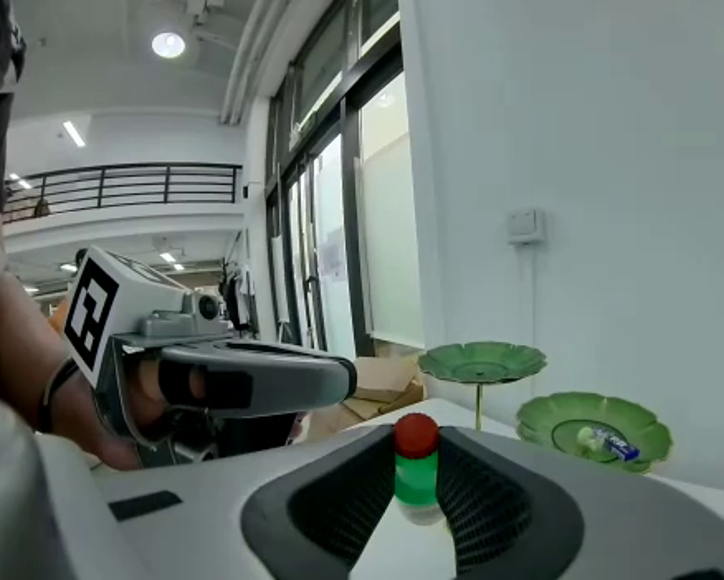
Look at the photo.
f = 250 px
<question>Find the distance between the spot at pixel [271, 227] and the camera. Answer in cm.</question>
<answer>Roughly 404.0 centimetres from the viewpoint.</answer>
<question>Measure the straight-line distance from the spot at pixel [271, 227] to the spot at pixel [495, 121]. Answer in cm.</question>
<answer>That's roughly 395.6 centimetres.</answer>
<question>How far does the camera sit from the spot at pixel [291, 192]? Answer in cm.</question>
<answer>Approximately 306.2 centimetres.</answer>
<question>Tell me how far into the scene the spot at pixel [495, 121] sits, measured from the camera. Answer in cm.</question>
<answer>Approximately 56.2 centimetres.</answer>
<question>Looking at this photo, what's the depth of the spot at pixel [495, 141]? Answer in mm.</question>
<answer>Approximately 572 millimetres.</answer>
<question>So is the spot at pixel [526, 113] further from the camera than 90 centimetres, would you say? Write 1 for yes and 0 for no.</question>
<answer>0</answer>
